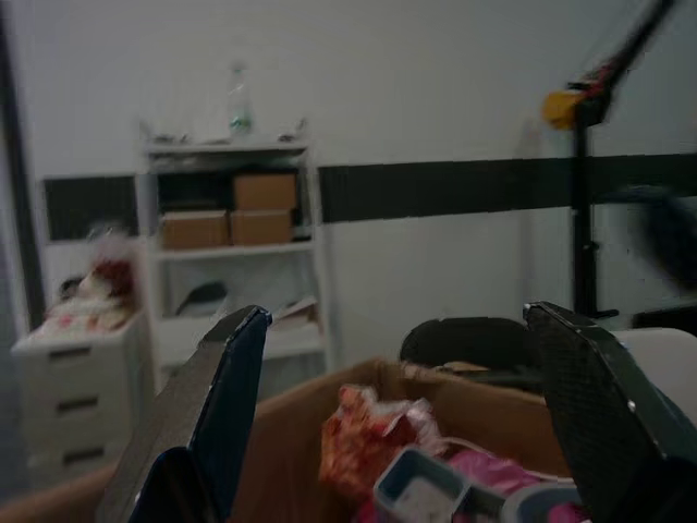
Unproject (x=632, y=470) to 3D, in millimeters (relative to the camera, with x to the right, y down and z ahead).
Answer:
(43, 32, 68)

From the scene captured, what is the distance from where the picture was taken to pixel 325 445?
0.397 meters

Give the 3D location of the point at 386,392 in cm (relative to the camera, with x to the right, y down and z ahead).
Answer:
(3.5, 14.3, 47.7)

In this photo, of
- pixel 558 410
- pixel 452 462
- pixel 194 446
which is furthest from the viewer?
pixel 452 462

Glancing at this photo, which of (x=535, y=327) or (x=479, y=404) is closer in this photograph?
(x=535, y=327)

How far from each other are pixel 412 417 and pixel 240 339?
316mm

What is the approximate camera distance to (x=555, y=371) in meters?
0.093

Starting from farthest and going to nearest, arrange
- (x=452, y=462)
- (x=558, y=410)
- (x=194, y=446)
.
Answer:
(x=452, y=462), (x=558, y=410), (x=194, y=446)

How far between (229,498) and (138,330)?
1351mm

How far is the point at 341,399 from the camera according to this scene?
41.7 centimetres

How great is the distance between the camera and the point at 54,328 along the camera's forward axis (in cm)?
112.2

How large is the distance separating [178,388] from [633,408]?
7.5 centimetres

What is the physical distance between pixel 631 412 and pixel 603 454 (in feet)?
0.036

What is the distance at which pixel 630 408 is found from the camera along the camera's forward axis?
0.071 meters

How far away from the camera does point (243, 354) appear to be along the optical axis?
85 millimetres

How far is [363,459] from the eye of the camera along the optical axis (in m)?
0.367

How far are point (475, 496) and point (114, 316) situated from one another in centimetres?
118.0

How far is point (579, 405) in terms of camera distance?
85 mm

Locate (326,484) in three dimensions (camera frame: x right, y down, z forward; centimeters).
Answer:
(-2.4, 19.9, 39.3)

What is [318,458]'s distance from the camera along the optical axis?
400 mm
